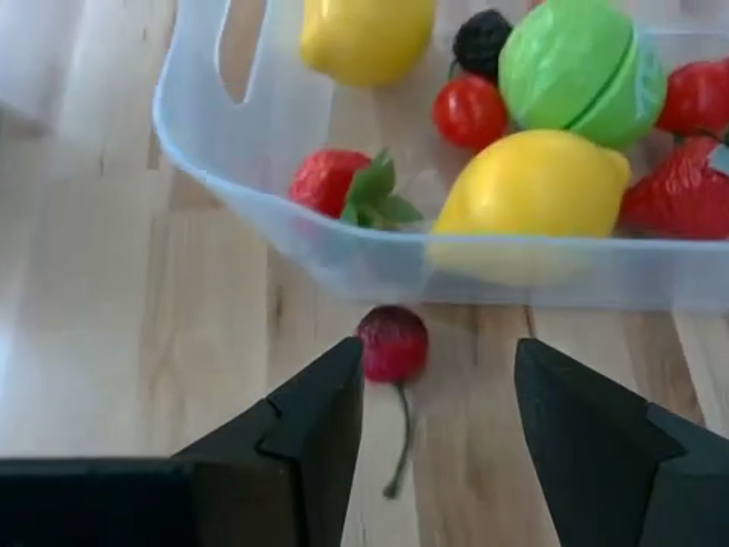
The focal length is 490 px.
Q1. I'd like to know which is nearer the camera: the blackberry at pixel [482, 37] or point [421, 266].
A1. Point [421, 266], by the look of it.

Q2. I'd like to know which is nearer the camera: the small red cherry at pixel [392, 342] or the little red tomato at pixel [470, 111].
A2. The small red cherry, by the look of it.

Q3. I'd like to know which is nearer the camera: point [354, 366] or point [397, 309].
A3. Point [354, 366], by the look of it.

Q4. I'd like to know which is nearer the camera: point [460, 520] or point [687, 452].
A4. Point [687, 452], by the look of it.

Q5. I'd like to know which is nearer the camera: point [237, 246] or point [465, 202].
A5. Point [465, 202], by the look of it.

